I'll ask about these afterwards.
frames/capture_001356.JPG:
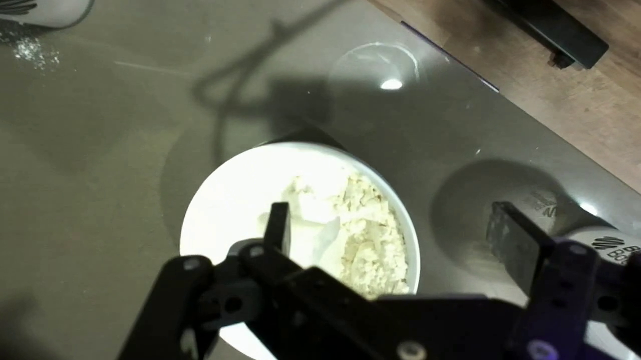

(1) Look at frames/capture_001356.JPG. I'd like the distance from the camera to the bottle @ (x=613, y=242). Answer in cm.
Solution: 24.8
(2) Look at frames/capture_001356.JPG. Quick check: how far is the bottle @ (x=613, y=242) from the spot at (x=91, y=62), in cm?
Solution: 42.4
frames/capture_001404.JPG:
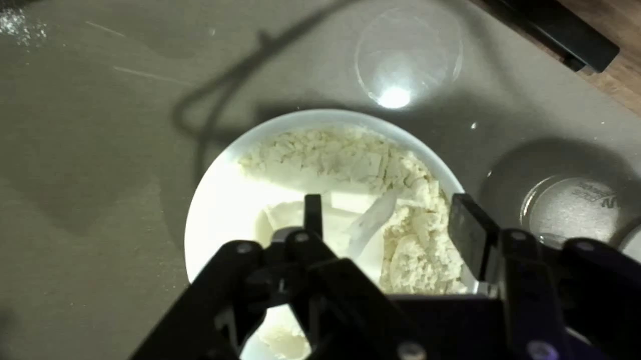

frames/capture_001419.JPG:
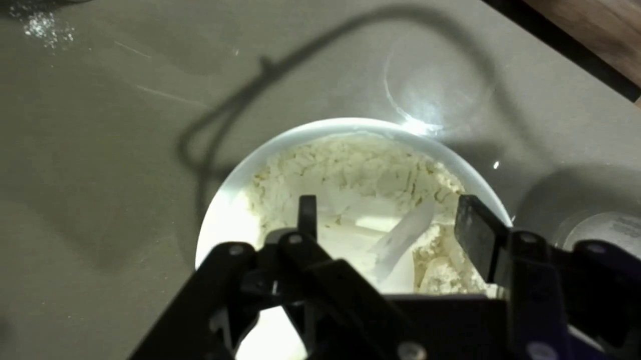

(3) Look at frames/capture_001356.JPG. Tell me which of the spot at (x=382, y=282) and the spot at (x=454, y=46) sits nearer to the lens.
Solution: spot at (x=382, y=282)
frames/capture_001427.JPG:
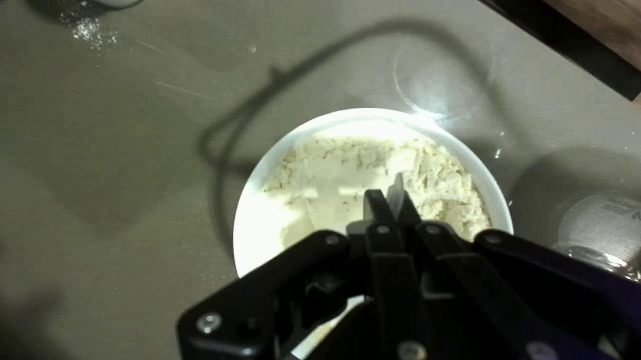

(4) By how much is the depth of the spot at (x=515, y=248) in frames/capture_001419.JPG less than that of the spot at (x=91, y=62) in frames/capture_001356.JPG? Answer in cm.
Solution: 19.8
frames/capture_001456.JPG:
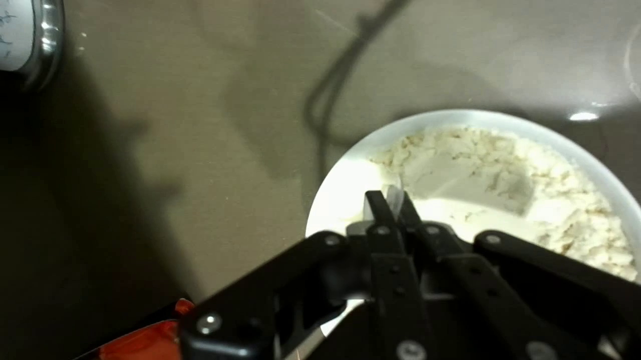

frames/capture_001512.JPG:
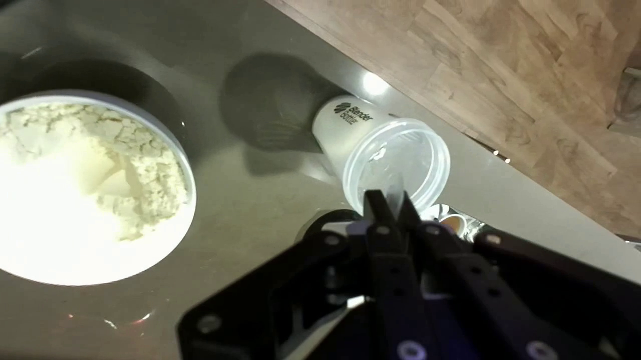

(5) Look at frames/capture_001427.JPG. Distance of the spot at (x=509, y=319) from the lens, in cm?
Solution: 7.7
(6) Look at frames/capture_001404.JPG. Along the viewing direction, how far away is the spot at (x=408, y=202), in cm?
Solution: 19.6
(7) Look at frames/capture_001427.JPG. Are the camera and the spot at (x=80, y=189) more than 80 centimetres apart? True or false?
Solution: False.
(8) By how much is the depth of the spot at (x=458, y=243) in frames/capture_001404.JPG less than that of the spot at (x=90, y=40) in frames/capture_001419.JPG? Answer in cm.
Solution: 11.9
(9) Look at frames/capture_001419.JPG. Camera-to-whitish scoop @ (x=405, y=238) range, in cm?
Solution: 18.7
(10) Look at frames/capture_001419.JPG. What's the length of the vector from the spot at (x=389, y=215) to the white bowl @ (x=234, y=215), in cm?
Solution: 8.0
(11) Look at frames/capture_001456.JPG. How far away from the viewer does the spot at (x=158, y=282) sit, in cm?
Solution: 39.7
